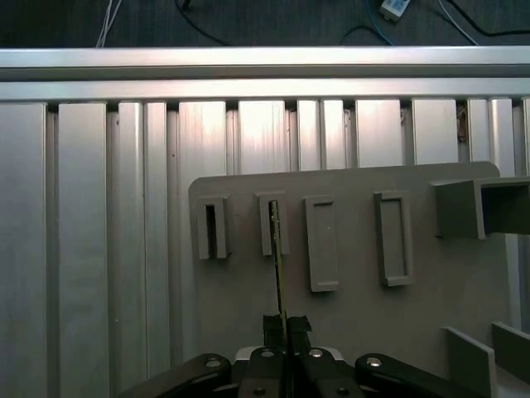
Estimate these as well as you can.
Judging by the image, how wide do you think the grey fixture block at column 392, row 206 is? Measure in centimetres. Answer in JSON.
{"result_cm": 2.1}
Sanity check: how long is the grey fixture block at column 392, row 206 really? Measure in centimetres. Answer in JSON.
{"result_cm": 5.8}
